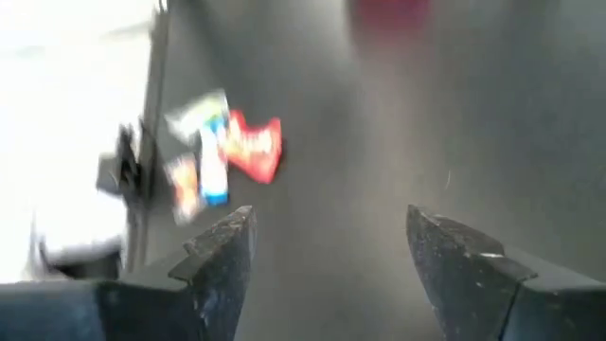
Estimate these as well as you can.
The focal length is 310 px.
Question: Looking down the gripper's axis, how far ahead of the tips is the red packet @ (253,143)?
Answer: Roughly 22.9 centimetres.

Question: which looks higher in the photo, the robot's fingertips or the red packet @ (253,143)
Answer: The red packet @ (253,143) is higher in the photo.

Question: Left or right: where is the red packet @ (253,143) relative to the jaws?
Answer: That's left.

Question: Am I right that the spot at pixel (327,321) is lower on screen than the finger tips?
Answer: Yes.

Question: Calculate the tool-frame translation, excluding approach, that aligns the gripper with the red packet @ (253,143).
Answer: Go 6.4 centimetres to the left and 3.7 centimetres down.

